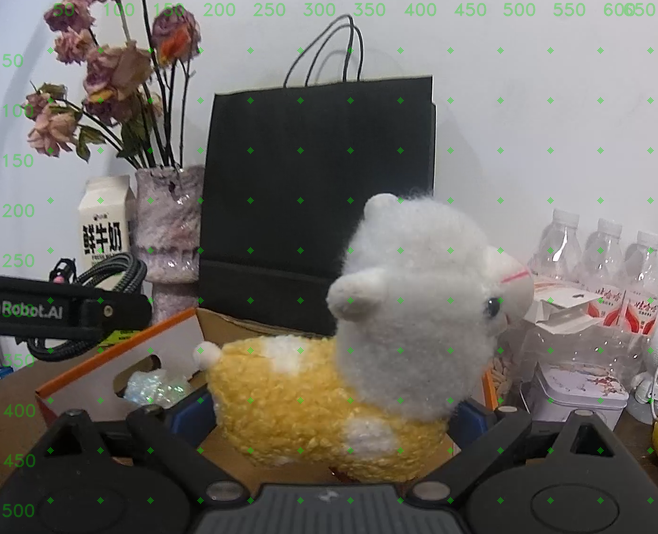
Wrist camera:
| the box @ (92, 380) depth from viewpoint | 24 cm |
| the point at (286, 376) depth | 11 cm |
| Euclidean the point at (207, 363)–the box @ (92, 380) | 21 cm |
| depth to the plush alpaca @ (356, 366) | 10 cm |
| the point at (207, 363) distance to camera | 12 cm |
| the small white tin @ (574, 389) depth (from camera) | 26 cm |
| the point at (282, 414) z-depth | 10 cm |
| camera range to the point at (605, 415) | 24 cm |
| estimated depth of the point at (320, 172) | 33 cm |
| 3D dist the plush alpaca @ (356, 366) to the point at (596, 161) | 41 cm |
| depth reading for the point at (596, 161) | 32 cm |
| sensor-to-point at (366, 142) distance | 30 cm |
